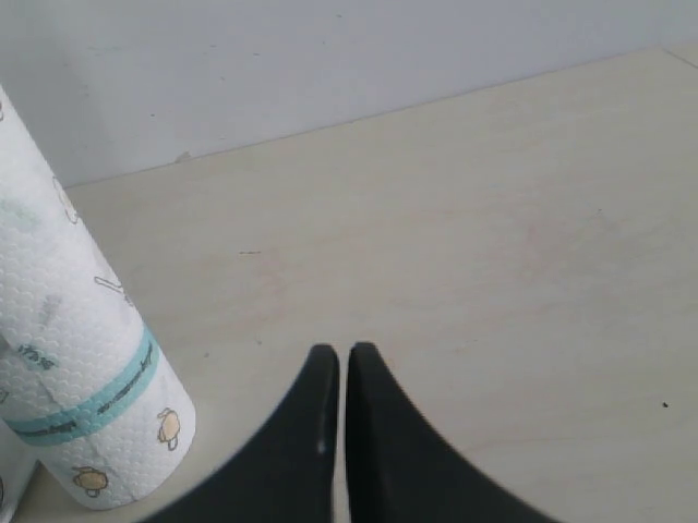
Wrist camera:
Looking through the camera, the roll at (76, 371) is about 26.1 cm away.
The front-to-back separation from the spot at pixel (312, 481) back to the spot at pixel (145, 156) is 62.6 cm.
From where the picture was taken, the spot at pixel (492, 367) is about 32.4 cm away.
